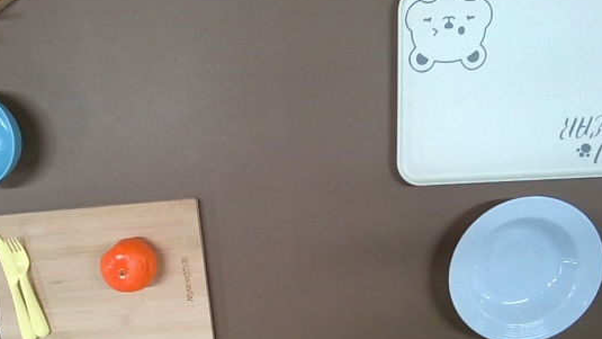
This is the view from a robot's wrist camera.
Side to side, the width of the orange at (127, 266) is about 74 millimeters.
distance from the plate at (528, 260) to the matt wooden board at (98, 322) is roughly 652 millimeters
